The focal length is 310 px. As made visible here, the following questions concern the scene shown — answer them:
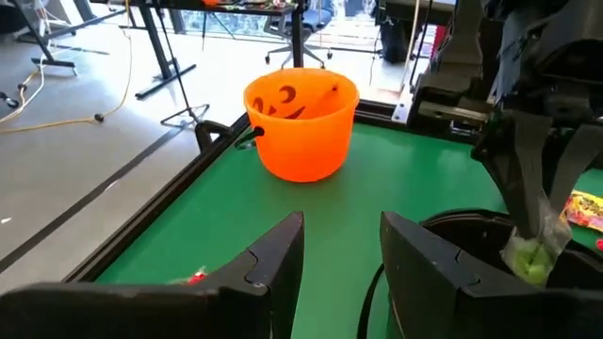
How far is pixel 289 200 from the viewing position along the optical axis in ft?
1.533

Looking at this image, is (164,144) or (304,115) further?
(164,144)

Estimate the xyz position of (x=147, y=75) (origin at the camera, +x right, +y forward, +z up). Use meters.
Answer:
(-1.460, 2.821, 0.901)

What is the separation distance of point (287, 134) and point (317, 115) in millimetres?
165

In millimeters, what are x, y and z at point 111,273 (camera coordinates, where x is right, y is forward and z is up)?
(-242, 380, -127)

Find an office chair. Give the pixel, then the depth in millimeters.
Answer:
(316, 20), 2178 millimeters

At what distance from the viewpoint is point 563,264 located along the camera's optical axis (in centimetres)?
25.1

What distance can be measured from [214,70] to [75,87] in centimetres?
121.2

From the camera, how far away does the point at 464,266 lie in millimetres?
64

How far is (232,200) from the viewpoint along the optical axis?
47.1 cm

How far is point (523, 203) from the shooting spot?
19.2 centimetres

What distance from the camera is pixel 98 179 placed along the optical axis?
177.0 cm

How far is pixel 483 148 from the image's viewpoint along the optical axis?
226mm

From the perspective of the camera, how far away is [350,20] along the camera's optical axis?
3.140 m

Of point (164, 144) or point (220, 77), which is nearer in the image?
point (164, 144)

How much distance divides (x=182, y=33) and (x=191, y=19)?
0.253m

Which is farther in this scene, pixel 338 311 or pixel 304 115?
pixel 304 115

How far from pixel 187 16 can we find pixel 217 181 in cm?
365.3
